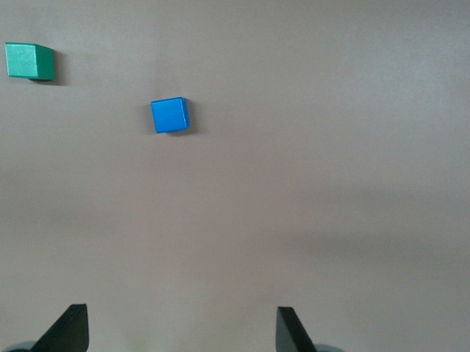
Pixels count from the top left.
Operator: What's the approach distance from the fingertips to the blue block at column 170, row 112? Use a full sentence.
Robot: Along the gripper's pointing direction, the blue block at column 170, row 112 lies ahead of the fingertips by 0.355 meters.
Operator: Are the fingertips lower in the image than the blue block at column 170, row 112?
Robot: Yes.
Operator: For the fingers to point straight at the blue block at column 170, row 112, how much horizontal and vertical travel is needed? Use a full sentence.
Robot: In the wrist camera view, aligning the jaws with the blue block at column 170, row 112 takes a move of 0.043 meters to the left and 0.151 meters up.
